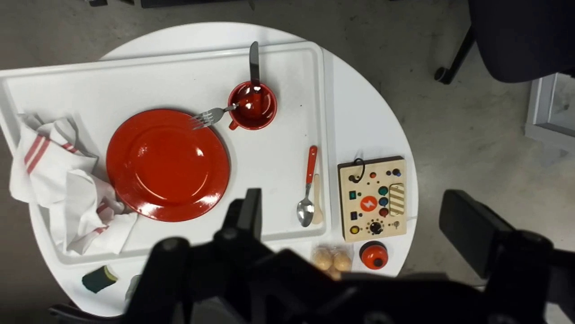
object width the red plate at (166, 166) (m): 0.26
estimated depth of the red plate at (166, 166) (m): 0.72
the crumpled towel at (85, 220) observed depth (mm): 664
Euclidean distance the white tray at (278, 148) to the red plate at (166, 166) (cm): 25
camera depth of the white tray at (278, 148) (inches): 28
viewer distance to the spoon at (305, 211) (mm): 758
